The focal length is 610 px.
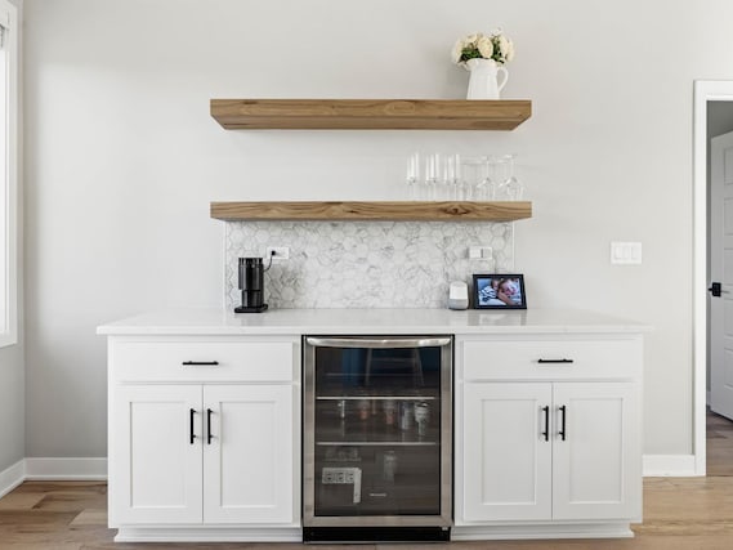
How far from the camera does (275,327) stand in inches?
93.8

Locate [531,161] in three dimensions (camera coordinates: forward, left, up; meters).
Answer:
(3.15, -0.85, 0.58)

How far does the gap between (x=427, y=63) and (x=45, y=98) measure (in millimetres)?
1944

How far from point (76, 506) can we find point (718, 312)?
4269 millimetres

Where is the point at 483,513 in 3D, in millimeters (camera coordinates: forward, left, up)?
(2447, -468, -952)

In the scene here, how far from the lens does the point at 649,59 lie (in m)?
3.19

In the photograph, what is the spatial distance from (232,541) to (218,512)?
0.17 m

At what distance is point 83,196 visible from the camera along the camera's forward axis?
3.07m

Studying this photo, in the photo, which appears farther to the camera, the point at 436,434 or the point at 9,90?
the point at 9,90

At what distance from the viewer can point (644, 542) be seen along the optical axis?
2.49 meters

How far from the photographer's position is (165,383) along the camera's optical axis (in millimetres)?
2381

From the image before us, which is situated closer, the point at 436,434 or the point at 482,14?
the point at 436,434

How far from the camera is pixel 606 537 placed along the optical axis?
2.53 metres

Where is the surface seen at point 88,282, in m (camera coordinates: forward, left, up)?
(3.08, 1.42, -0.04)

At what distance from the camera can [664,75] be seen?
10.5 feet

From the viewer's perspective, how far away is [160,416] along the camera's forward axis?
2.38 m

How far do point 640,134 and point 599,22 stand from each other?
61 centimetres

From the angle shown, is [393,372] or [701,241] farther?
[701,241]

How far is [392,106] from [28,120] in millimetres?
1848

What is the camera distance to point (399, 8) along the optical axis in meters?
3.10

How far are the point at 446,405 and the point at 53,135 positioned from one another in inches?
92.4
